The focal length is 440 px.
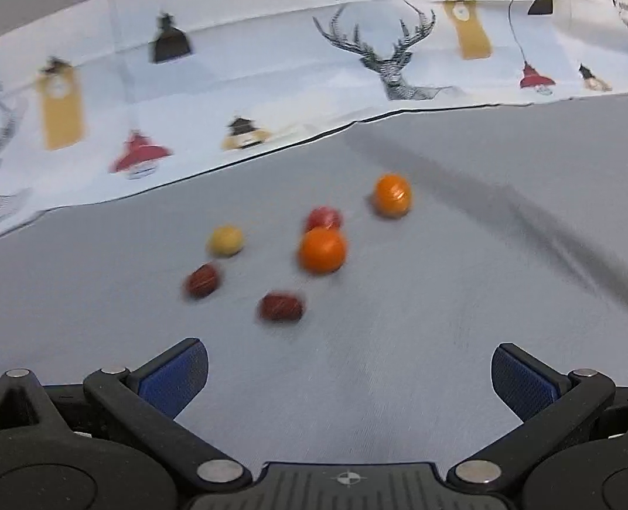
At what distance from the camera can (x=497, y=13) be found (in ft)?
1.964

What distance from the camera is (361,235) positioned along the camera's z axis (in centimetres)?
37.8

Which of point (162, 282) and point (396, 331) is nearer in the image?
point (396, 331)

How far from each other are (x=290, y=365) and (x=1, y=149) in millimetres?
512

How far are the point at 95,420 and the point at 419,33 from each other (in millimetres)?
653

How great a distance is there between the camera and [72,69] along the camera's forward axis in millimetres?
490

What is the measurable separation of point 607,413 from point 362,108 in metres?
0.533

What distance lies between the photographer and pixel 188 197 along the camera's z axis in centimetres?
44.8

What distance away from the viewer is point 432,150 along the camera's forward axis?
45.9 cm

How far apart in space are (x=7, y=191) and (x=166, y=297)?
0.338 meters

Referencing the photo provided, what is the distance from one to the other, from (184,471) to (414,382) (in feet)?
0.732

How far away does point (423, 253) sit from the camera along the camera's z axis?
350 mm

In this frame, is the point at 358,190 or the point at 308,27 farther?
the point at 308,27

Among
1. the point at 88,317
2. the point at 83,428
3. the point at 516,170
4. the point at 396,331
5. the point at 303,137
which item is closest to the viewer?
the point at 83,428

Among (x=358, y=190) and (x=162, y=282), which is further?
(x=358, y=190)

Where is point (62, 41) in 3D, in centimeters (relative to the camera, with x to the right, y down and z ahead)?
(-34.7, -28.3, 47.2)

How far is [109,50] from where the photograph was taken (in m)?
0.495

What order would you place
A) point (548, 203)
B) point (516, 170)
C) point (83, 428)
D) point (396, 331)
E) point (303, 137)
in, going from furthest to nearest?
point (303, 137) > point (516, 170) > point (548, 203) > point (396, 331) > point (83, 428)

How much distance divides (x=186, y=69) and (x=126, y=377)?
0.530 metres

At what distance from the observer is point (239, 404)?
0.263 m

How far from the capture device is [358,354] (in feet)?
0.932

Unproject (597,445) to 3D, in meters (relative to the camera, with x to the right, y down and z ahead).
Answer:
(0.045, 0.032, 0.055)

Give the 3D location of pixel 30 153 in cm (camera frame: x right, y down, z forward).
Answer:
(-38.7, -13.3, 49.2)
